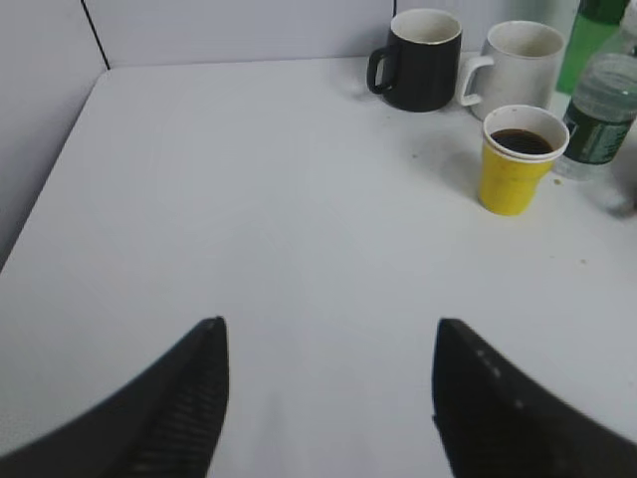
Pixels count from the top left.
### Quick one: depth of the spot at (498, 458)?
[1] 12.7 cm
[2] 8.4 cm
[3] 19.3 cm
2

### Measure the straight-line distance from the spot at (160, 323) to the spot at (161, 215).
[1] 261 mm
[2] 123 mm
2

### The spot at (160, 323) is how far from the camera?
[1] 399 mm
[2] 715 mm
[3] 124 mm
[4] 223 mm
1

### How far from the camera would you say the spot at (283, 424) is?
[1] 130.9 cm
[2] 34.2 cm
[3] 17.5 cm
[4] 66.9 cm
2

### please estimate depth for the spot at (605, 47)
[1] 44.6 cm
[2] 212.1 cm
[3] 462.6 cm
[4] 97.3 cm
1

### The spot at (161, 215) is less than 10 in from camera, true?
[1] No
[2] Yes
1

